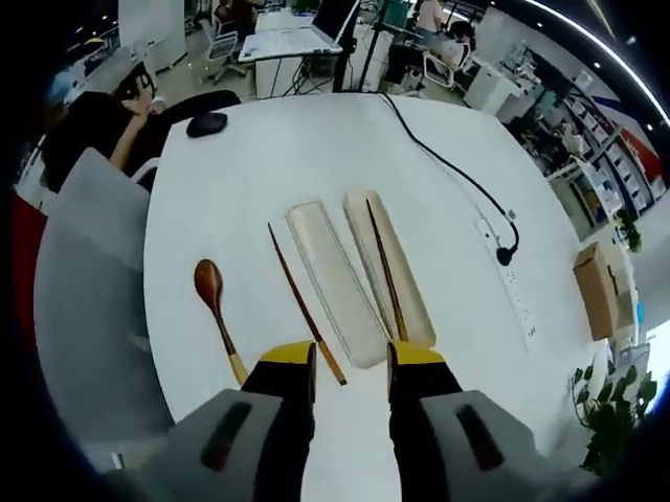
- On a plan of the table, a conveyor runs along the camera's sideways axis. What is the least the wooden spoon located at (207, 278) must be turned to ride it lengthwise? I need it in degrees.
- 69°
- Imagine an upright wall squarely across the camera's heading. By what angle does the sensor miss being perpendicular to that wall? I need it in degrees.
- 25°
